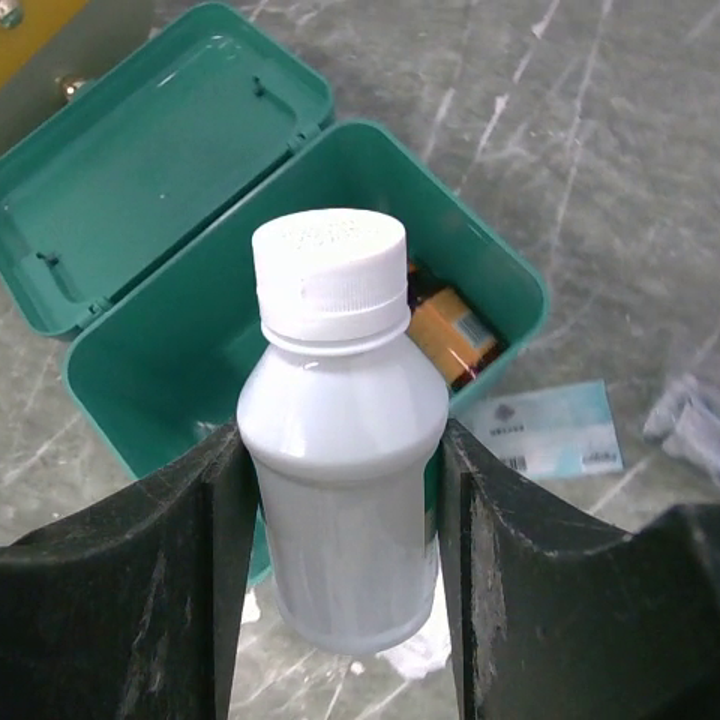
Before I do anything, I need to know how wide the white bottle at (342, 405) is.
around 4.0 centimetres
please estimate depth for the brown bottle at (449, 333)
around 36.7 centimetres
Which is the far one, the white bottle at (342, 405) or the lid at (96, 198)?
the lid
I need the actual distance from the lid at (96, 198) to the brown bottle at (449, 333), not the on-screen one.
around 24.3 centimetres
